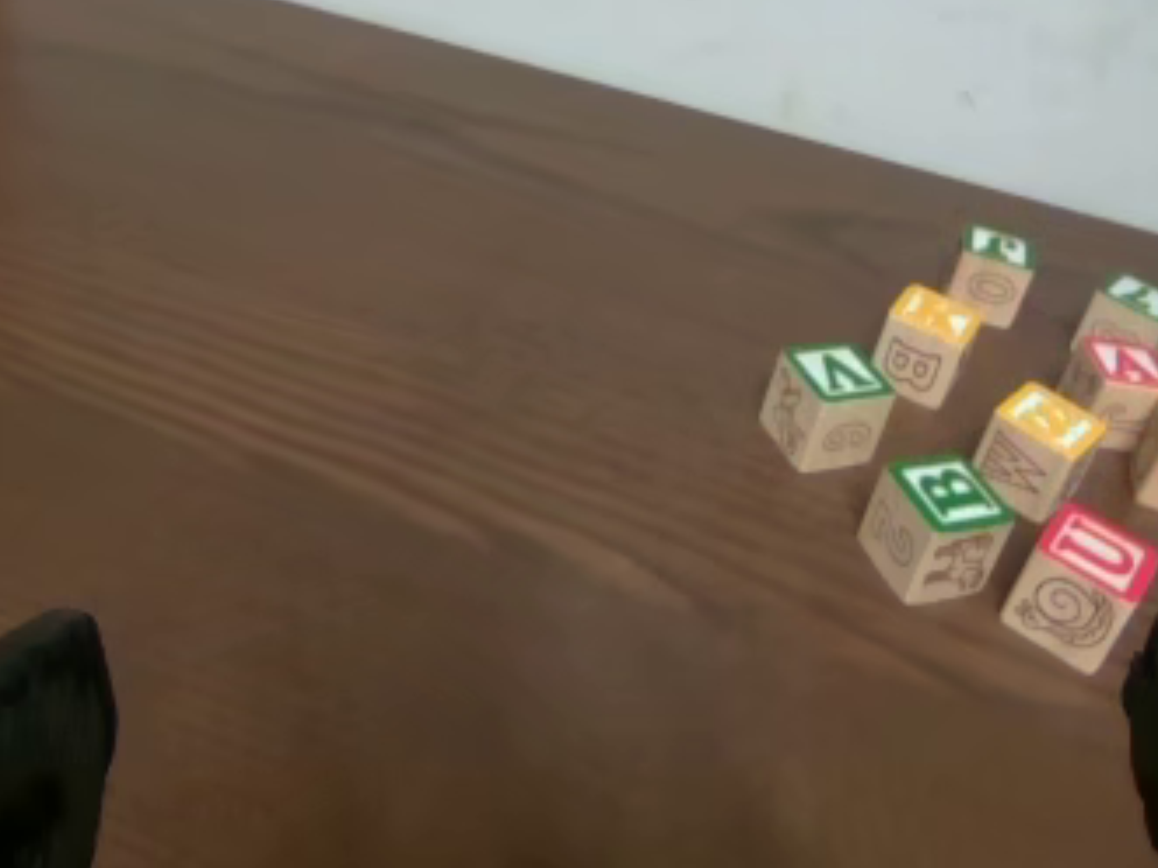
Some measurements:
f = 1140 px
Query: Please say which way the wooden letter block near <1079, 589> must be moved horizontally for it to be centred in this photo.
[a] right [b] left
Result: [b] left
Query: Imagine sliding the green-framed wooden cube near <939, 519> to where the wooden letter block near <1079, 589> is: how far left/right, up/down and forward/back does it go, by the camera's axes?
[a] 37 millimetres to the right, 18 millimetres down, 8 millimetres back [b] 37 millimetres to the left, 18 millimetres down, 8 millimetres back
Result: [a] 37 millimetres to the right, 18 millimetres down, 8 millimetres back
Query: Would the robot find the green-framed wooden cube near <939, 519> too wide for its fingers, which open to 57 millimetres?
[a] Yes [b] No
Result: [b] No
